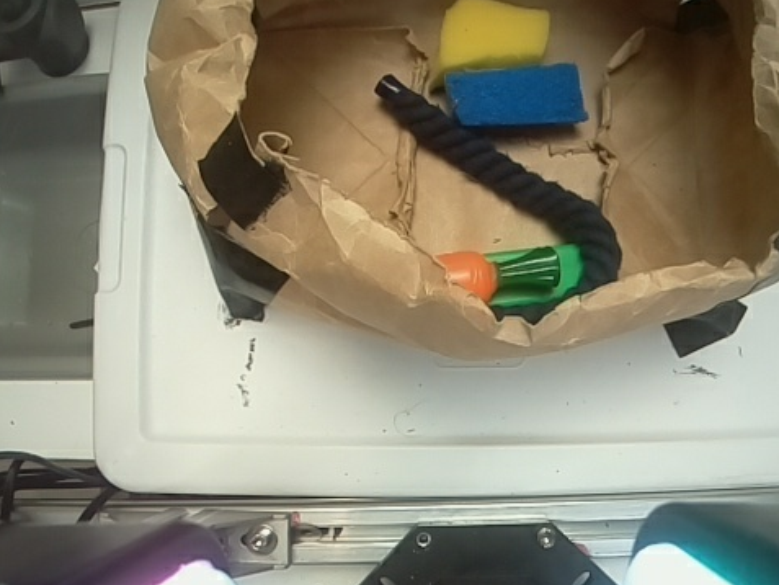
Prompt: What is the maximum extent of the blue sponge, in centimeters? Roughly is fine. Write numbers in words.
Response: Seven centimetres

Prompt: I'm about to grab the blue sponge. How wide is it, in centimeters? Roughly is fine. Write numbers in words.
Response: Three centimetres

